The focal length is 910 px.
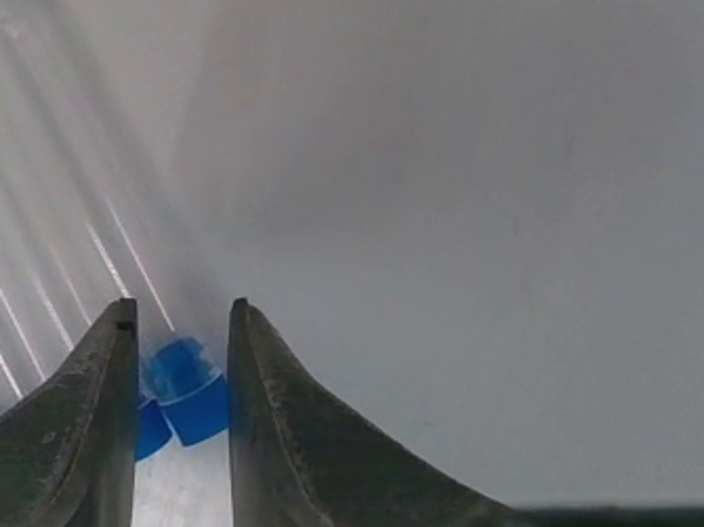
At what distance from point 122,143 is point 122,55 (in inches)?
0.62

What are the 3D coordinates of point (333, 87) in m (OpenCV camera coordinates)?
(-0.004, -0.031, 0.161)

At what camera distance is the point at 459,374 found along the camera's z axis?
0.171 m

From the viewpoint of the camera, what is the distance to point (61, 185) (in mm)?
160

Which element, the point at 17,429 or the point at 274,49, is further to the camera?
the point at 274,49

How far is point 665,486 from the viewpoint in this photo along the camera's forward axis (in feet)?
0.581

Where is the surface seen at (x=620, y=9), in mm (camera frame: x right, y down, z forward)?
(45, -44, 164)

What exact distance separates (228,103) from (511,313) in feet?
0.207

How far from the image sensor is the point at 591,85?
165 mm

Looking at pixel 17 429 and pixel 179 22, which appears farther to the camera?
pixel 179 22

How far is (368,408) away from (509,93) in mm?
62

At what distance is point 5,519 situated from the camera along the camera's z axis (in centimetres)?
6.5

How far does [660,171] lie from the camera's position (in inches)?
6.63

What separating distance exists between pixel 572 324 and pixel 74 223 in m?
0.092

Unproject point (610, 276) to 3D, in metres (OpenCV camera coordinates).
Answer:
(0.044, 0.002, 0.170)

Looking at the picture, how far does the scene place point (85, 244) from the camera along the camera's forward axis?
0.530 feet

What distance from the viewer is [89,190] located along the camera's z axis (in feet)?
0.525

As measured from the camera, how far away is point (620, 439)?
17.5 centimetres

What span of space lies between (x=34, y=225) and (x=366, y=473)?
0.329ft

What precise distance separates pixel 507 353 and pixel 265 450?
0.292ft

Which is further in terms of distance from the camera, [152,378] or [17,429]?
[152,378]
